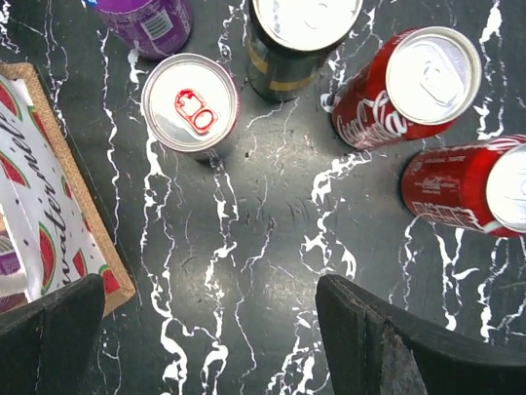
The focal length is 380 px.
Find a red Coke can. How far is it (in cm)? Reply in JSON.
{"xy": [422, 80], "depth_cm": 21.6}
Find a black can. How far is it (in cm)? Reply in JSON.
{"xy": [294, 34], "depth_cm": 18.6}
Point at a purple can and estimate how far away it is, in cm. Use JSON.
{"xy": [154, 26], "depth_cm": 25.8}
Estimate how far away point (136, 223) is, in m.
0.348
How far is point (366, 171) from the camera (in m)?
0.337
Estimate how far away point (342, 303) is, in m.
0.119
